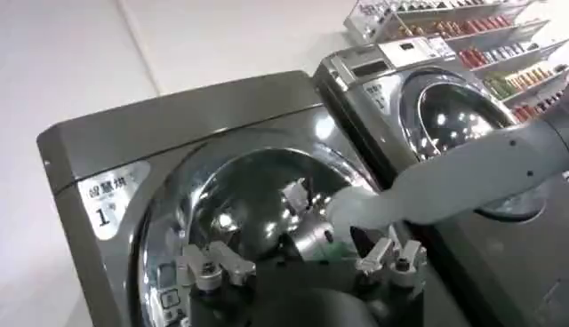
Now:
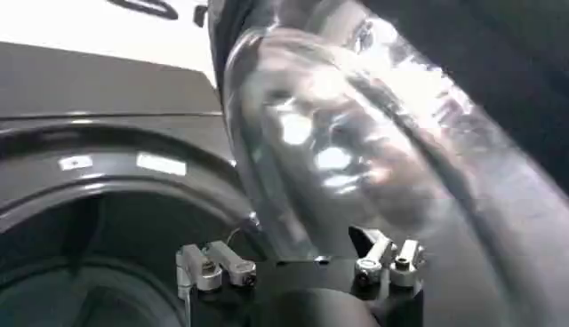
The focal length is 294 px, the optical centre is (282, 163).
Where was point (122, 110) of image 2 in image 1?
[248, 120]
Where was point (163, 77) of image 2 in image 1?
[270, 85]
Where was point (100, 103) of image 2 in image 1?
[235, 118]
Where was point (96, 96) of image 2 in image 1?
[232, 114]
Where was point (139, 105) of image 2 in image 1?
[257, 113]
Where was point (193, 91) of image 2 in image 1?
[292, 91]
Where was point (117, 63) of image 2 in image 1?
[240, 83]
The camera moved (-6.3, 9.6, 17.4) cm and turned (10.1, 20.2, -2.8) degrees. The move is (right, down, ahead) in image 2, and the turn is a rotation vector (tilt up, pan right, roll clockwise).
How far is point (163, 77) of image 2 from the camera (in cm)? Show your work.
Same point in image 1: (270, 85)
Lens distortion: small
With the camera's turn undone = (270, 85) rotated by (-10.1, -20.2, 2.8) degrees = (165, 132)
Shift in y = 132 - 77 = 55 px
Pixels from centre = 132 - 163 = -31 px
Depth = (focal length * move down - pixels from centre * move ahead) / shift = (294 * 9.6 - (-31) * 17.4) / 55 = (2822.4 - (-539.4)) / 55 = 3361.8 / 55 = 61.1 cm
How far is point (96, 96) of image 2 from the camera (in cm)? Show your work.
Same point in image 1: (232, 114)
Lens distortion: small
With the camera's turn undone = (232, 114) rotated by (-10.1, -20.2, 2.8) degrees = (116, 158)
Shift in y = 158 - 96 = 62 px
Pixels from centre = 158 - 163 = -5 px
Depth = (focal length * move down - pixels from centre * move ahead) / shift = (294 * 9.6 - (-5) * 17.4) / 62 = (2822.4 - (-87)) / 62 = 2909.4 / 62 = 46.9 cm
